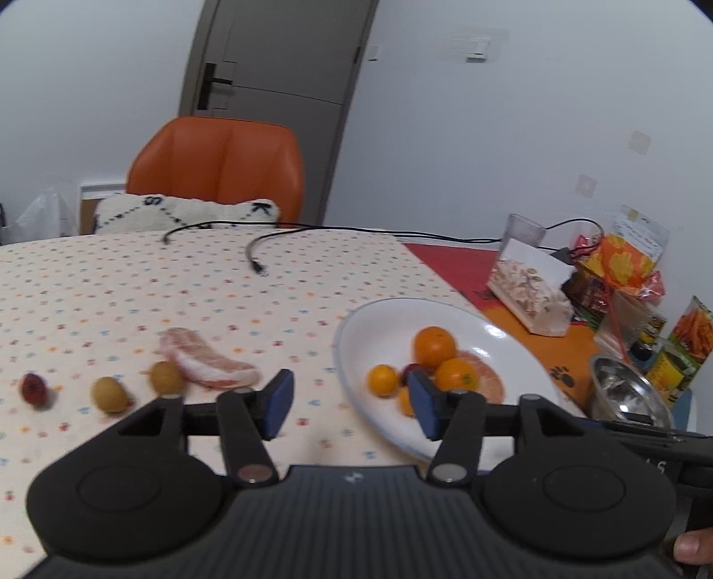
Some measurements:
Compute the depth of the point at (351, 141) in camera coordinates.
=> approximately 1.609 m
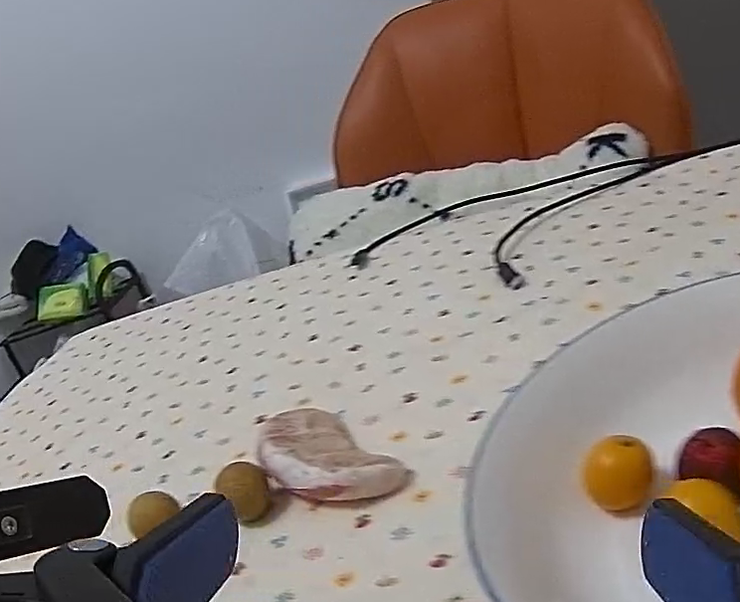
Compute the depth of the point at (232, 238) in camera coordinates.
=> approximately 1.716 m
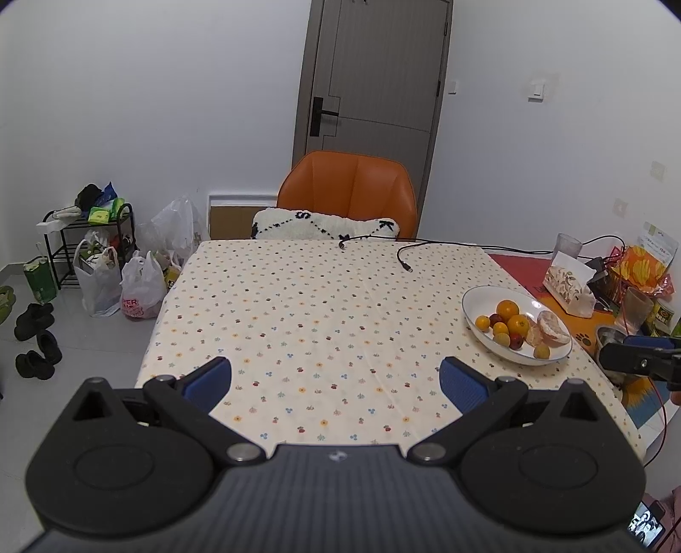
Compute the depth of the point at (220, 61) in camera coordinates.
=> approximately 1.341 m
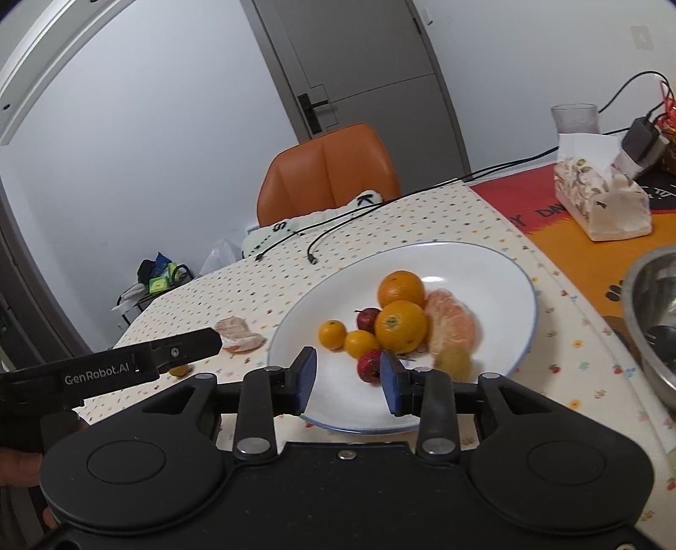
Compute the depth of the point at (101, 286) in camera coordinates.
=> approximately 1.957 m
